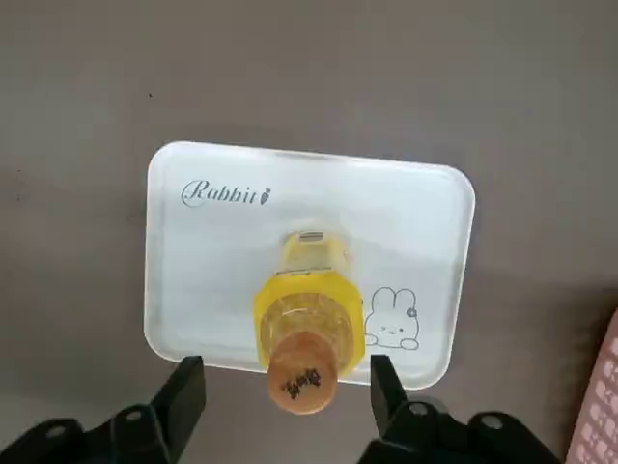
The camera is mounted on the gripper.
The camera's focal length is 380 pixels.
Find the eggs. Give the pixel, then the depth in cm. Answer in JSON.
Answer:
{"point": null, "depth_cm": null}
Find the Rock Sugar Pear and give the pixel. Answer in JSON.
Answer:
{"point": [308, 324]}
